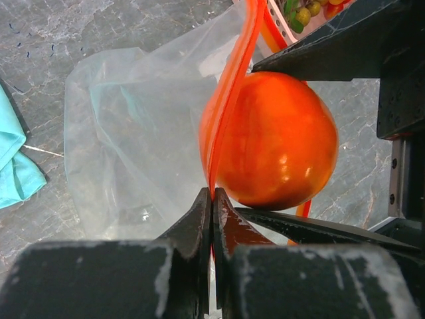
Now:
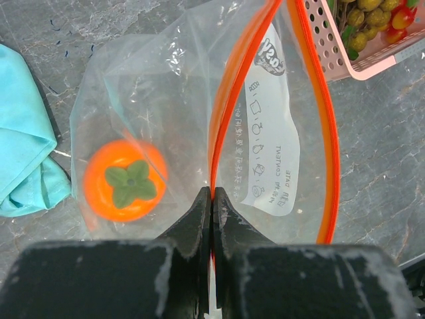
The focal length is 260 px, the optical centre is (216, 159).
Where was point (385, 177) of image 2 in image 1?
[345, 147]
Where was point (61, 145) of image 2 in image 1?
[30, 140]
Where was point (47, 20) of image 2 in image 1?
[6, 24]
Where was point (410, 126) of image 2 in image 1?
[364, 99]
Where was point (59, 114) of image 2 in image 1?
[26, 111]
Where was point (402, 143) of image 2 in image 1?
[357, 115]
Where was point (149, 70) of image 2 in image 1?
[109, 64]
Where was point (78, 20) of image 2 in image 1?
[36, 22]
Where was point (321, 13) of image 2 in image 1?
out of view
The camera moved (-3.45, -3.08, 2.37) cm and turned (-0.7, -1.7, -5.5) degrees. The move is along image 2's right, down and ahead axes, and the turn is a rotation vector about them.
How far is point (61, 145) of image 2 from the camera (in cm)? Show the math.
In image 1: (30, 140)
Lens distortion: small
Corrected for the turn = (30, 140) rotated by (0.7, 1.7, 5.5) degrees = (44, 120)
Disparity in y = 120 - 145 = -25 px
Pixels from centre = 120 - 159 = -39 px
Depth = (focal length * move down - pixels from centre * move ahead) / disparity = (260 * (-3.08) - (-39) * 2.37) / (-25) = (-800.8 - (-92.43)) / (-25) = -708.37 / (-25) = 28.3 cm
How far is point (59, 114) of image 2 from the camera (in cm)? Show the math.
In image 1: (26, 111)
Lens distortion: small
Corrected for the turn = (26, 111) rotated by (0.7, 1.7, 5.5) degrees = (43, 91)
Disparity in y = 91 - 114 = -23 px
Pixels from centre = 91 - 159 = -68 px
Depth = (focal length * move down - pixels from centre * move ahead) / disparity = (260 * (-3.08) - (-68) * 2.37) / (-23) = (-800.8 - (-161.16)) / (-23) = -639.64 / (-23) = 27.8 cm
